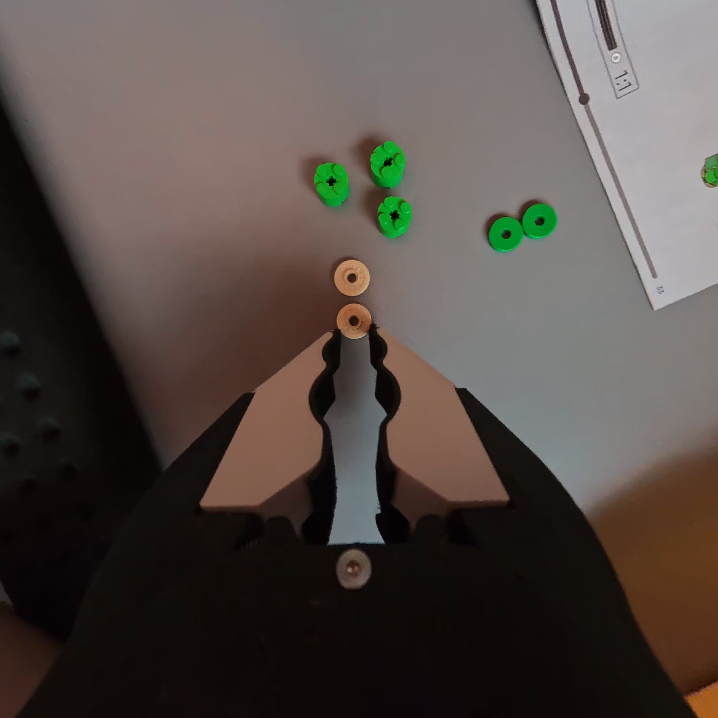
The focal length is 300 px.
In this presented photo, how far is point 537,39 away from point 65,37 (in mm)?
228

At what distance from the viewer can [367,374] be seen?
0.514ft

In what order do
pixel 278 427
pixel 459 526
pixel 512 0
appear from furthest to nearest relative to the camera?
pixel 512 0, pixel 278 427, pixel 459 526

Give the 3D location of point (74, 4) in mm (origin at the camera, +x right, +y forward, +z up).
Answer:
(-139, 147, 173)

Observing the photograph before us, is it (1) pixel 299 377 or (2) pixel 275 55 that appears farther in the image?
(2) pixel 275 55

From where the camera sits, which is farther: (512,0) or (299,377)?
(512,0)

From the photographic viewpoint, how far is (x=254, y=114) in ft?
0.487

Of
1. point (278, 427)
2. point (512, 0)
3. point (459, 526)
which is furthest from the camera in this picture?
point (512, 0)

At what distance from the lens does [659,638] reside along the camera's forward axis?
160mm

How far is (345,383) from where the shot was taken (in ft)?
0.517

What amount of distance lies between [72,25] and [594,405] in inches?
12.63

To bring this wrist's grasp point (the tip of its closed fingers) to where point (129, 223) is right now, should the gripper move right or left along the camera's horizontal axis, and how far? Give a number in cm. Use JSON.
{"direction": "left", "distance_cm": 11.7}

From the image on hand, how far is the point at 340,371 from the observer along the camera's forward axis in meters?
0.157

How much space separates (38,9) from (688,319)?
13.90 inches

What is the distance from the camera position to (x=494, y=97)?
0.142 meters

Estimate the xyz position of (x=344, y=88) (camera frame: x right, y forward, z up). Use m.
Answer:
(-0.007, 0.145, 0.131)

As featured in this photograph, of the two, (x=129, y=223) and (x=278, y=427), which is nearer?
(x=278, y=427)

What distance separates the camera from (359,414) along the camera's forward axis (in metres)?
0.159

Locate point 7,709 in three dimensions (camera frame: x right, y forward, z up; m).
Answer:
(-0.161, 0.138, -0.160)

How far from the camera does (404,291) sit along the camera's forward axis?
152 millimetres

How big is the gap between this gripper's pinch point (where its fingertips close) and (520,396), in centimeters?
9.0

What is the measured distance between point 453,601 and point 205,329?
6.16 inches

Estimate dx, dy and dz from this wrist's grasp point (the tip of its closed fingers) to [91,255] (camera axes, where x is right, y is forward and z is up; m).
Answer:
(-0.138, 0.005, 0.041)

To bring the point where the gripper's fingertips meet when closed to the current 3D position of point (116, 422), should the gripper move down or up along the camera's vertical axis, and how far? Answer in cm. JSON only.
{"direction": "down", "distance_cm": 4.5}

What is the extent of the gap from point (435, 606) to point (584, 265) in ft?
0.537

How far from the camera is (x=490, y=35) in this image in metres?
0.140

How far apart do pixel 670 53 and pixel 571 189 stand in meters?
0.070
